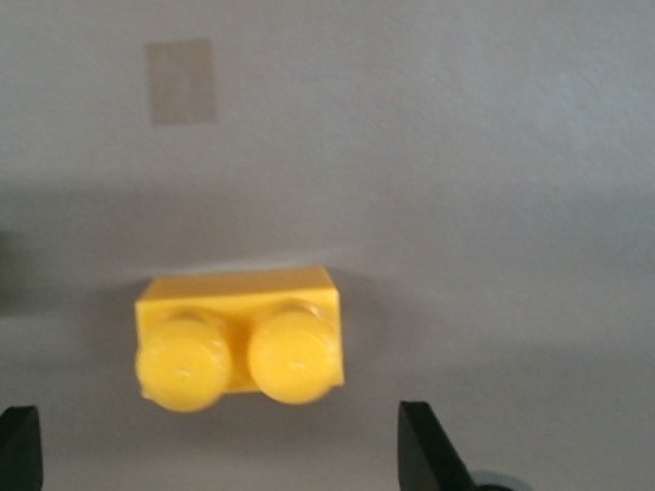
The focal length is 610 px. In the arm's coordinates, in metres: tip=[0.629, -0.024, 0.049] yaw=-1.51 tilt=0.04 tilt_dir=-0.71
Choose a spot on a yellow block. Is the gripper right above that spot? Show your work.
Yellow block: at (233, 332)
Spot straight below the gripper: (223, 405)
Offset right in the image ~ 0.003 m
Offset up in the image ~ 0.017 m
Image right, in the arm's axes = (cos(yaw), sin(yaw)) = (cos(-1.51), sin(-1.51)) = (0.061, -0.998)
Image up, in the arm's axes = (-sin(yaw), cos(yaw)) = (0.998, 0.061)
Move = offset right * image right + offset up * image up = 0.003 * (0.061, -0.998) + 0.017 * (0.998, 0.061) = (0.017, -0.002) m
New position = tip + move = (0.629, -0.024) + (0.017, -0.002) = (0.646, -0.026) m
Distance to move = sqrt(0.017**2 + (-0.002)**2) = 0.017 m
Lined up (within 0.02 m)? 0.017 < 0.02, so yes
